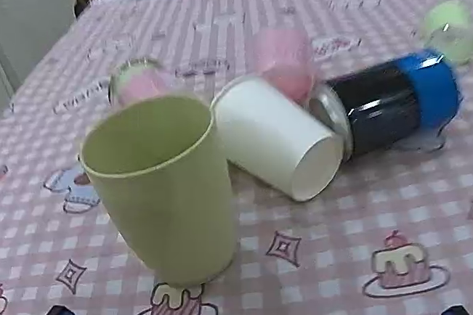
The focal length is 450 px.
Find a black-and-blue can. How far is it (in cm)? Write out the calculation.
Pixel: (380, 104)
Opposite edges: (373, 66), (398, 140)
Apparent size = √((398 − 373)² + (140 − 66)²) = 78 px
Real size ≈ 6.0 cm
Depth = focal length × real size ÷ apparent size = 450 × 6.0 ÷ 78 = 34.6 cm
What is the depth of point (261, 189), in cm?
34.9
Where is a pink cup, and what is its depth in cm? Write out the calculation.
Pixel: (283, 48)
Opposite edges: (257, 67), (313, 64)
Apparent size = √((313 − 257)² + (67 − 64)²) = 56 px
Real size ≈ 5.3 cm
Depth = focal length × real size ÷ apparent size = 450 × 5.3 ÷ 56 = 42.6 cm
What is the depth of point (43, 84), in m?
0.603
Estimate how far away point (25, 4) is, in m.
1.408
